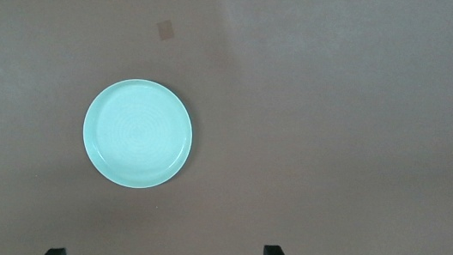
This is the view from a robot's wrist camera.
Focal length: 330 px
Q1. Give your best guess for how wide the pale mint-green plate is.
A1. Around 7.4 inches, I'd say.

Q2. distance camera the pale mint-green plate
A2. The camera is 22.6 inches from the pale mint-green plate.

